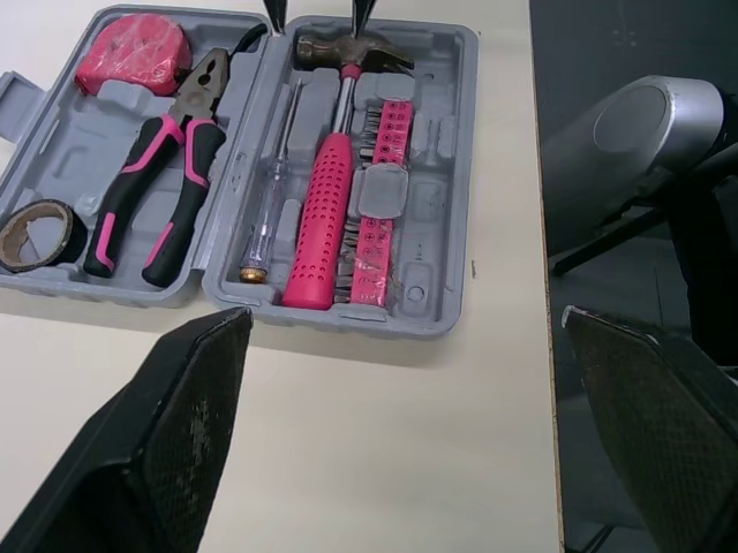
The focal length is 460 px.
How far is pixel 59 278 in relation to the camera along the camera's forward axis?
0.721 ft

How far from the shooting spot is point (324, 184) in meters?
0.231

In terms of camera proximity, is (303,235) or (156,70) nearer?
(303,235)

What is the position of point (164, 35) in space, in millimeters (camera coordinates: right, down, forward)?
(-130, -150, 281)

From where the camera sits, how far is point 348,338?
214 millimetres

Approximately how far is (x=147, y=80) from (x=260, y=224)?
12.7 centimetres

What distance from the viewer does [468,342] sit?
21.4 cm

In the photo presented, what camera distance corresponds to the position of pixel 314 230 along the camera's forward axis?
0.727 ft

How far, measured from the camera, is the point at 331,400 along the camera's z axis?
0.203m

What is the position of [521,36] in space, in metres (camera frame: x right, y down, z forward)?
(0.097, -0.156, 0.297)

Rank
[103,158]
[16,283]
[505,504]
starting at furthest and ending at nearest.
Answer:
[103,158] → [16,283] → [505,504]

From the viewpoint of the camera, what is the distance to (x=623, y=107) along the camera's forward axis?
0.353 metres

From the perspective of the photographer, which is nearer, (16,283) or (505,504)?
(505,504)

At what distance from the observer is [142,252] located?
0.229m

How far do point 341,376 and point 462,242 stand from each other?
8.6 cm

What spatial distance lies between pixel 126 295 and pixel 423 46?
8.66 inches

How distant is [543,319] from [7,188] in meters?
0.287

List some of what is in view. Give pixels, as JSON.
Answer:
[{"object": "dark floor", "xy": [623, 35]}]
